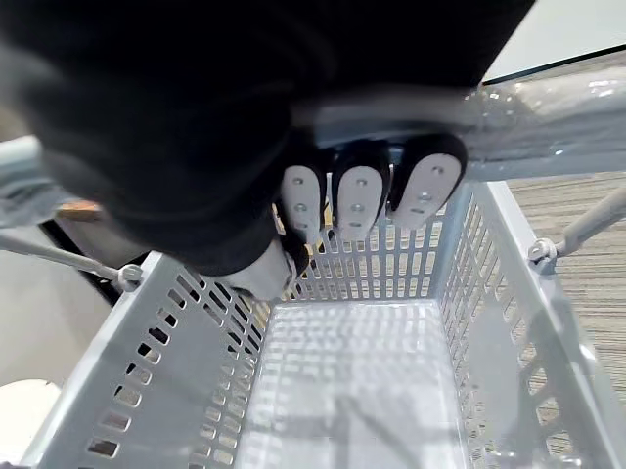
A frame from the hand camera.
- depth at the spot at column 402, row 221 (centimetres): 9.9
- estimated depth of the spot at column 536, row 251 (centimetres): 14.0
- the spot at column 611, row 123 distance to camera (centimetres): 6.3
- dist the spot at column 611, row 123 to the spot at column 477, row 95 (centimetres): 2.9
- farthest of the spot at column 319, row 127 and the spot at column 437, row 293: spot at column 437, row 293
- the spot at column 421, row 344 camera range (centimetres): 33.0
